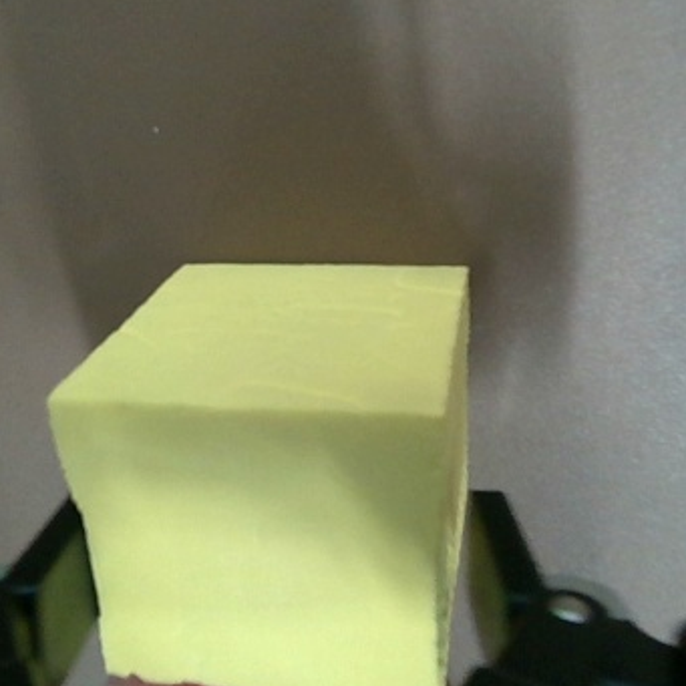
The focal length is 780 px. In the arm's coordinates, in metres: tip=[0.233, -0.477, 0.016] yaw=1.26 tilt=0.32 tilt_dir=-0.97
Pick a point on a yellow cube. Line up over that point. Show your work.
Yellow cube: pixel (272, 493)
Spot straight below the gripper: (291, 544)
Offset right in the picture ≈ 0.008 m (measured in the arm's xy plane; from this camera angle, the point appears left of the landing spot)
Offset up in the picture ≈ 0.038 m
Picture right, in the arm's axes = (cos(yaw), sin(yaw)) = (cos(1.26), sin(1.26)) = (0.306, 0.952)
Picture up, in the arm's axes = (-sin(yaw), cos(yaw)) = (-0.952, 0.306)
Move = offset right · picture right + offset up · picture up = 0.008 · (0.306, 0.952) + 0.038 · (-0.952, 0.306) = (-0.034, 0.019) m
New position = tip + move = (0.233, -0.477) + (-0.034, 0.019) = (0.199, -0.458) m
Distance to move = √((-0.034)² + 0.019²) = 0.039 m
Lined up already (within 0.02 m)? 0.039 ≥ 0.02, so no
